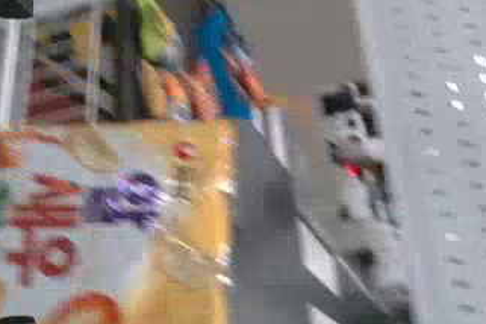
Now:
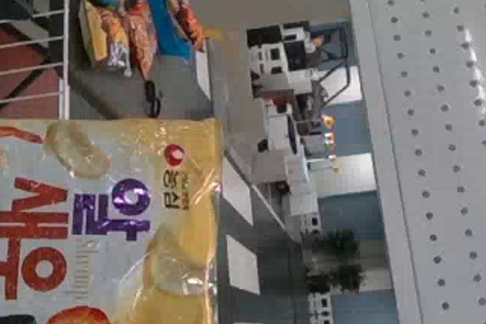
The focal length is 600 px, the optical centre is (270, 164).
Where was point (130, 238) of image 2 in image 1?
[139, 227]
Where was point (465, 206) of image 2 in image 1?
[476, 180]
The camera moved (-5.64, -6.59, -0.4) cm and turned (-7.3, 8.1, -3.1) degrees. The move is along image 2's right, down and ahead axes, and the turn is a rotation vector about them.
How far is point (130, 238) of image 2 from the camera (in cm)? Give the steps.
In image 1: (139, 227)
Lens distortion: small
Without the rotation = (139, 227) rotated by (7.3, -8.1, 3.1) degrees = (46, 141)
Disparity in y = 141 − 238 = -97 px
Pixels from centre = 141 − 164 = -23 px
Depth = (focal length × move down − pixels from centre × move ahead) ÷ disparity = (600 × (-6.59) − (-23) × (-0.4)) ÷ (-97) = (-3954 − 9.2) ÷ (-97) = -3963.2 ÷ (-97) = 40.9 cm
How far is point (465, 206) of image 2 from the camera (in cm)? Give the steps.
In image 1: (476, 180)
Lens distortion: small
Without the rotation = (476, 180) rotated by (7.3, -8.1, 3.1) degrees = (386, 113)
Disparity in y = 113 − 206 = -93 px
Pixels from centre = 113 − 164 = -51 px
Depth = (focal length × move down − pixels from centre × move ahead) ÷ disparity = (600 × (-6.59) − (-51) × (-0.4)) ÷ (-93) = (-3954 − 20.4) ÷ (-93) = -3974.4 ÷ (-93) = 42.7 cm
